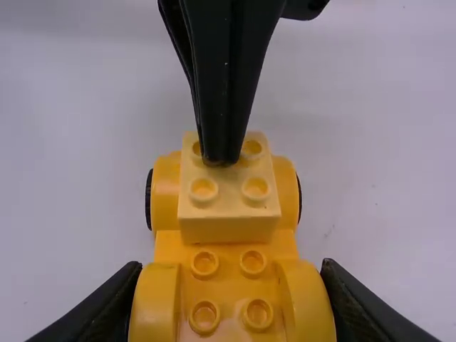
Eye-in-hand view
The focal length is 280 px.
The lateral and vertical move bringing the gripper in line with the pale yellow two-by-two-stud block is 0.0 cm to the left and 2.6 cm up.
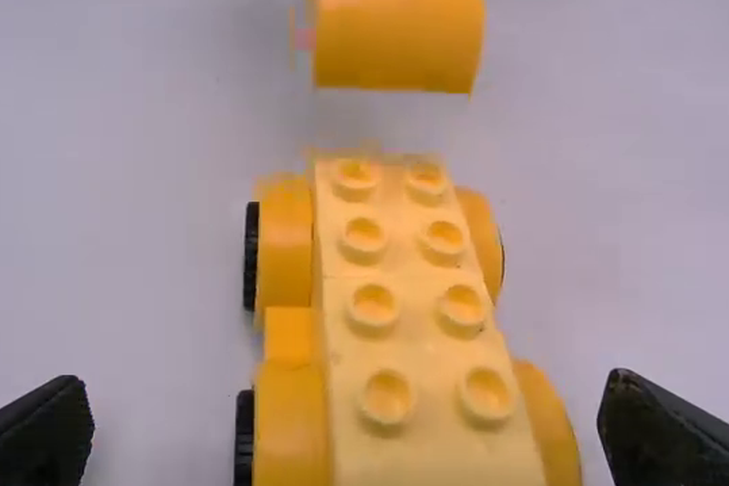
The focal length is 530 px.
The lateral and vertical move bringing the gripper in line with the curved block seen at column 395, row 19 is 1.0 cm to the right and 6.1 cm up.
